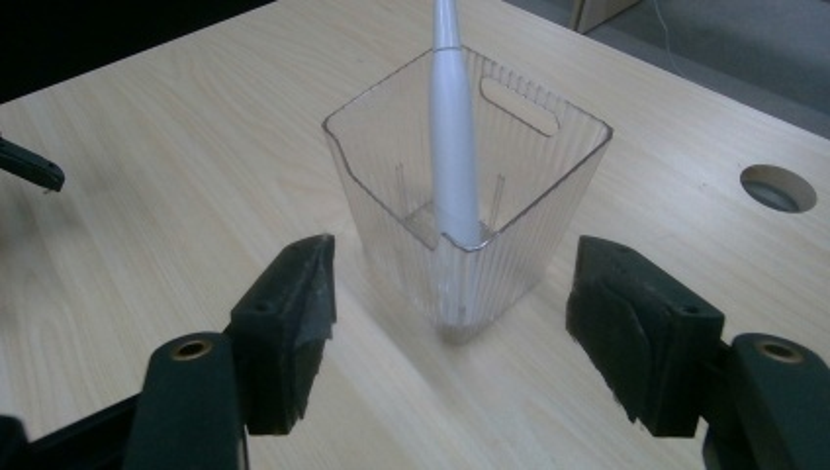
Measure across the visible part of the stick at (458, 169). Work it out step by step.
True size ≈ 2.3 cm
Edges: (434, 170), (477, 169)
Size in the image = √((477 - 434)² + (170 - 169)²) = 43 px
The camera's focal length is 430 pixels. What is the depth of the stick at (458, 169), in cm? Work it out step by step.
Distance from the camera = focal length · true size / size in the image = 430 · 2.3 / 43 = 23.0 cm
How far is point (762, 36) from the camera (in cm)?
135.1
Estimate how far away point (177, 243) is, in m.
0.304
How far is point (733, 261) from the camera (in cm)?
27.6
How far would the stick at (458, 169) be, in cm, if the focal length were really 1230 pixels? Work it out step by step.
Distance from the camera = focal length · true size / size in the image = 1230 · 2.3 / 43 = 65.8 cm
